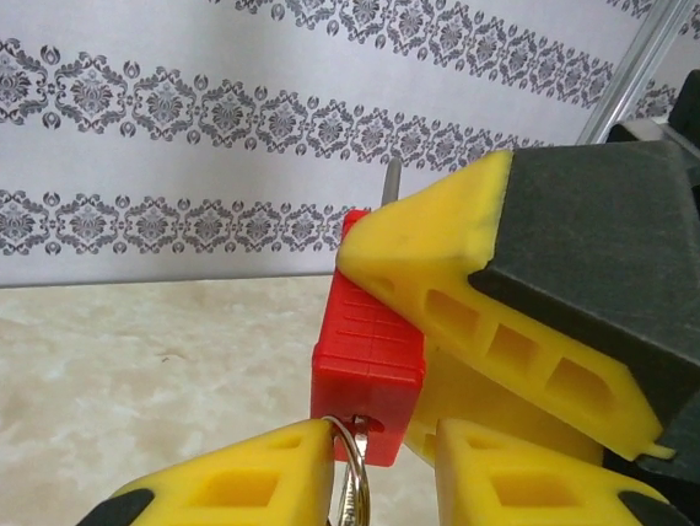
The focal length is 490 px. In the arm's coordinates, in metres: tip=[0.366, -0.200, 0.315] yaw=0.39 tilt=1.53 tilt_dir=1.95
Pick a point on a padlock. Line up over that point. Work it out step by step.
Padlock: at (365, 359)
Going straight down, the gripper lands at: (385, 441)
Offset right in the picture ≈ -0.010 m
Offset up in the picture ≈ 0.003 m
Picture right, in the arm's axes = (cos(yaw), sin(yaw)) = (cos(0.39), sin(0.39)) = (0.925, 0.380)
Picture up, in the arm's axes = (-sin(yaw), cos(yaw)) = (-0.380, 0.925)
Move = offset right × picture right + offset up × picture up = -0.010 × (0.925, 0.380) + 0.003 × (-0.380, 0.925) = (-0.010, -0.001) m
Target = tip + move = (0.366, -0.200) + (-0.010, -0.001) = (0.356, -0.201) m
Length of the move = √((-0.010)² + (-0.001)²) = 0.010 m
Already lined up (within 0.02 m)? 0.010 < 0.02, so yes
